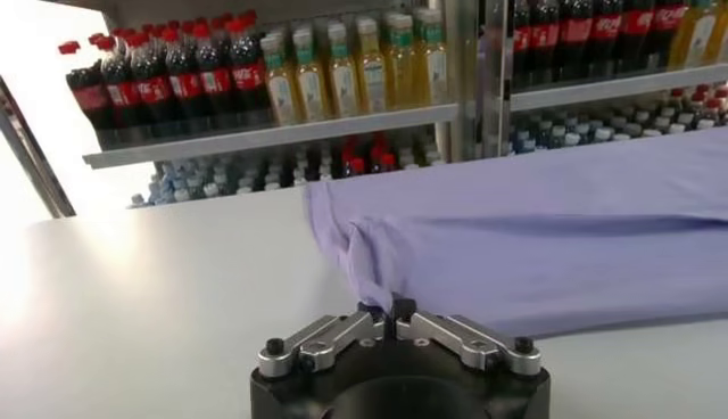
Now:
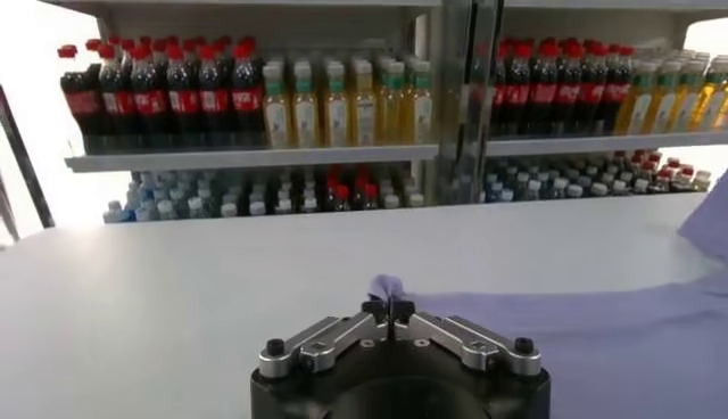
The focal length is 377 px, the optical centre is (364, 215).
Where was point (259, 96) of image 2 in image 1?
[260, 71]
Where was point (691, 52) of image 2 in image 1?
out of view
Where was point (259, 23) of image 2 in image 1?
out of view
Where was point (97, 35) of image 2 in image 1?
[102, 30]
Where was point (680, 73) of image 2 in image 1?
out of view
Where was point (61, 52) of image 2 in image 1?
[63, 49]
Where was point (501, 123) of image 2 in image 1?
[528, 72]
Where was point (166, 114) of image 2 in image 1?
[170, 101]
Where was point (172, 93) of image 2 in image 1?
[173, 78]
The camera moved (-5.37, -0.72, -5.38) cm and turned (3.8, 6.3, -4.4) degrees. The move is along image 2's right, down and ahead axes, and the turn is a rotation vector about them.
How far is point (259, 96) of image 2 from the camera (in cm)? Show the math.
Same point in image 1: (260, 71)
Lens distortion: small
Corrected for the turn = (260, 71) rotated by (-3.8, -6.3, 4.4) degrees = (228, 85)
Parallax in x = 228 - 259 = -31 px
Pixels from centre = 228 - 364 = -136 px
Depth = (focal length * move right - pixels from centre * move ahead) / parallax = (377 * (-5.37) - (-136) * (-5.38)) / (-31) = (-2024.49 - 731.68) / (-31) = -2756.17 / (-31) = 88.9 cm
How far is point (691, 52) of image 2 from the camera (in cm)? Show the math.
Same point in image 1: out of view, so can't triangulate
Estimated depth ≈ 116.8 cm
